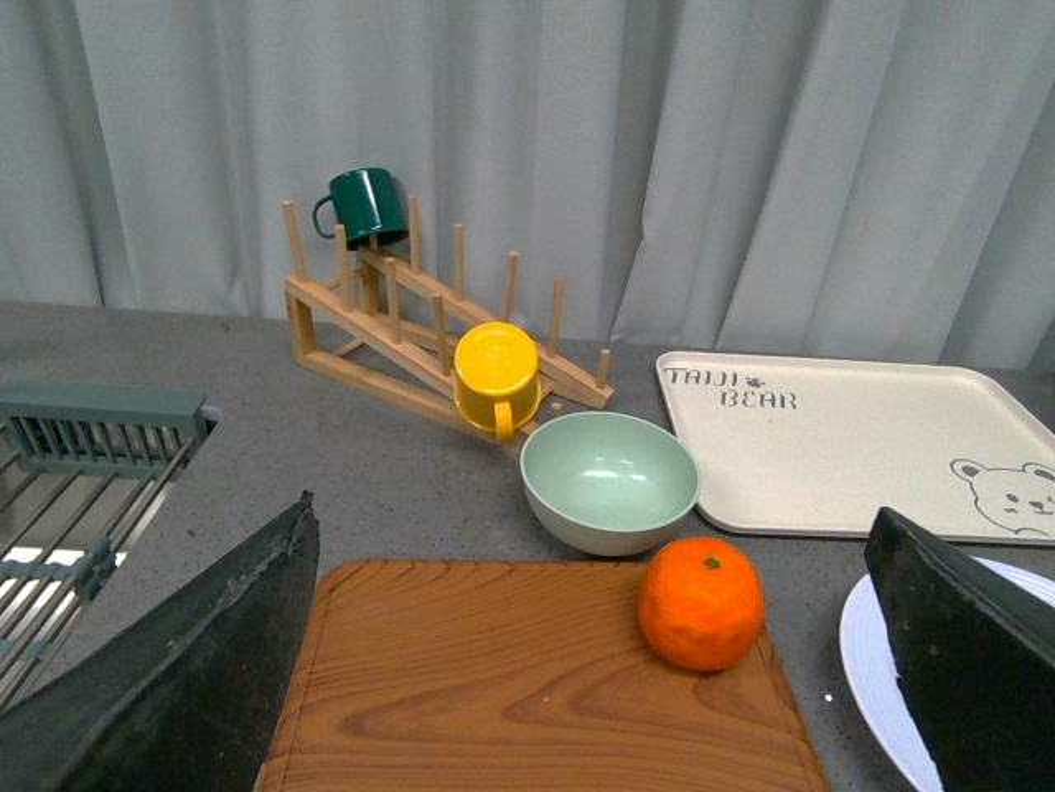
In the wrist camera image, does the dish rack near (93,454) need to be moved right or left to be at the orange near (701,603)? right
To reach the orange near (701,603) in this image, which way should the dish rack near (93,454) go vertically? down
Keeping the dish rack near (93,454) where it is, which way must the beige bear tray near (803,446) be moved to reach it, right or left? left
